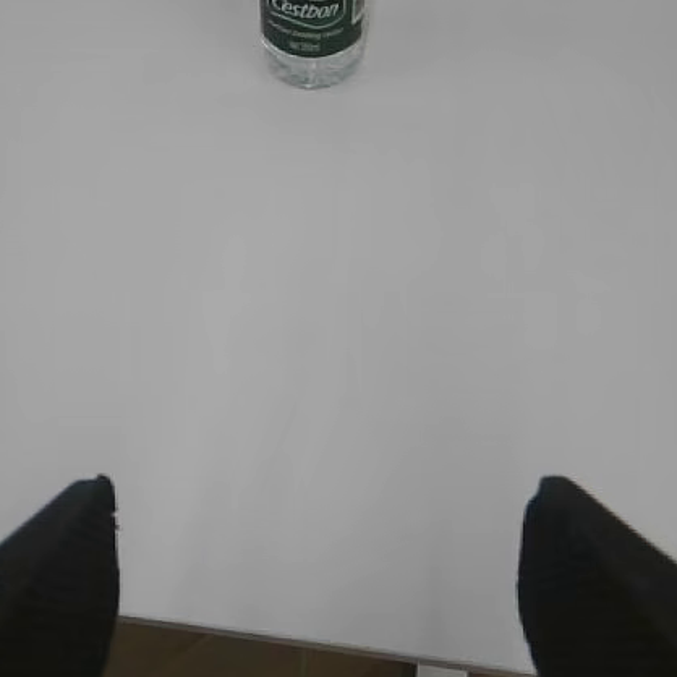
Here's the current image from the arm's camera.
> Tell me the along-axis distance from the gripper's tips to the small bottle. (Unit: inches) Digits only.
13.7
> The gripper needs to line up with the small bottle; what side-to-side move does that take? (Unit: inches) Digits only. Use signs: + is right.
0.3
